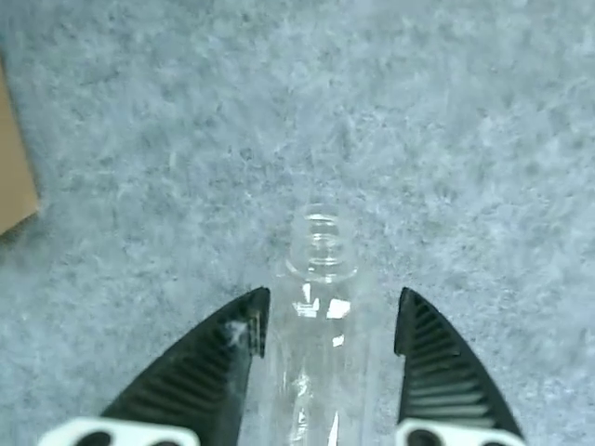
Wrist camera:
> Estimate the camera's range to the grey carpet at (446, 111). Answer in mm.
133mm
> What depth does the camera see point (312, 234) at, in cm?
14.8cm
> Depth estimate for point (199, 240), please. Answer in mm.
149mm
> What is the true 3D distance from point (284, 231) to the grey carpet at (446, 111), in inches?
2.6in
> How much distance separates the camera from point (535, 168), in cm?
13.8cm
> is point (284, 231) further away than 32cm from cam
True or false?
false
